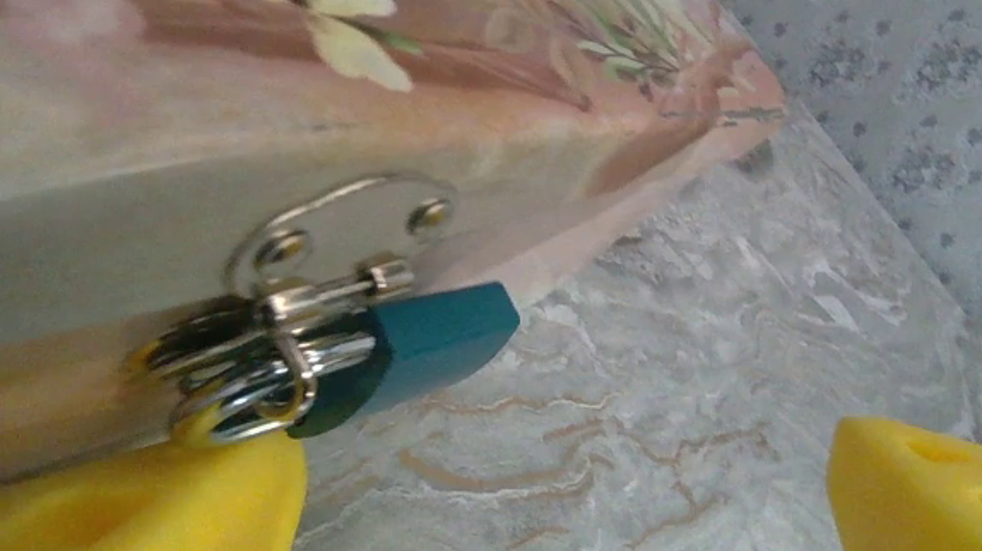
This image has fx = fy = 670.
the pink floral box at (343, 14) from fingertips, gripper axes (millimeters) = 20 left, then 61 up, then 7 back
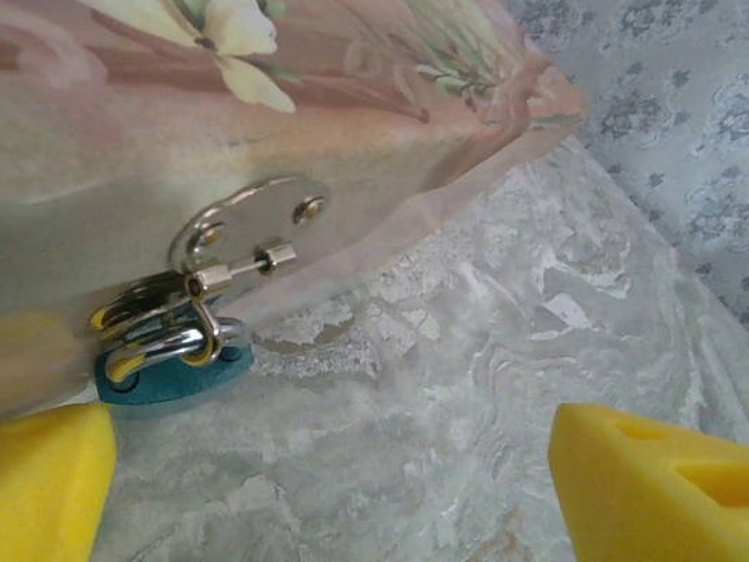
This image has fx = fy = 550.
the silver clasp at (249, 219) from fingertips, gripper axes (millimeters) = 10 left, then 43 up, then 6 back
